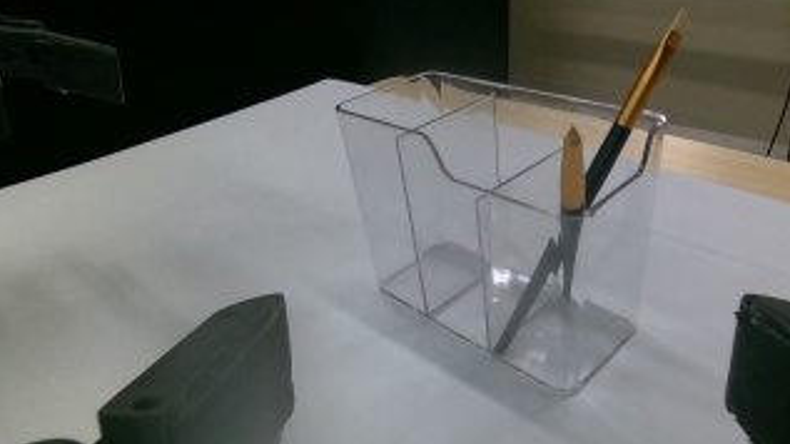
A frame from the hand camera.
the organizer @ x=449, y=135 z distance from camera	236mm
the pen @ x=629, y=113 observed depth	195mm
estimated width of the organizer @ x=449, y=135	131mm
